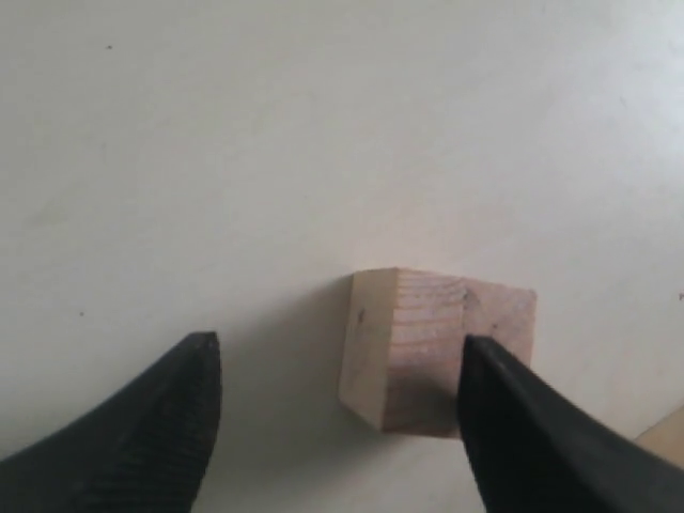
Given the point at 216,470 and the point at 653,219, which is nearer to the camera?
the point at 216,470

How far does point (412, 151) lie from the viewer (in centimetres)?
17.3

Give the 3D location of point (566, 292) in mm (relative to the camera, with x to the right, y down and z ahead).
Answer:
(78, 20, 182)

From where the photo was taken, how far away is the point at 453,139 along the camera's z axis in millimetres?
177

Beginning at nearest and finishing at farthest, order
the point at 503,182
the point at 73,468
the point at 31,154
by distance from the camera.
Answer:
1. the point at 73,468
2. the point at 31,154
3. the point at 503,182

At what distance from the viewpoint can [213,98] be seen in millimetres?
158

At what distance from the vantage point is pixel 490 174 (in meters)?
0.179

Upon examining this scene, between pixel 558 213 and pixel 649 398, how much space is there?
0.072m

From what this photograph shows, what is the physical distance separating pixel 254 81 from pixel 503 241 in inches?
3.79

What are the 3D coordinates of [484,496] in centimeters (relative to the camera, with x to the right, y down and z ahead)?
(2.8, 5.1, 10.4)

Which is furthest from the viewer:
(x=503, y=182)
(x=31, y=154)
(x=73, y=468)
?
(x=503, y=182)

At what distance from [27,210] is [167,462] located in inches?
3.51

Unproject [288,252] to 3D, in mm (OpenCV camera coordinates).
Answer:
(-16, 6, 159)

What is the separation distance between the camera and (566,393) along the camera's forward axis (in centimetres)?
17.8

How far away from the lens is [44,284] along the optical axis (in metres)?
0.141

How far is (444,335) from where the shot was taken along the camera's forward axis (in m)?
0.127

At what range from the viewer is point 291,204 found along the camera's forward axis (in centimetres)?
16.1

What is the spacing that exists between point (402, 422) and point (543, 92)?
129 mm

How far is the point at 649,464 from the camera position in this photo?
7.1cm

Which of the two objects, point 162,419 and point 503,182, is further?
point 503,182

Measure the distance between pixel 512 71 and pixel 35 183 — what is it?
0.509 ft

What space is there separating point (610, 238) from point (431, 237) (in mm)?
69

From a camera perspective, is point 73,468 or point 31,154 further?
point 31,154
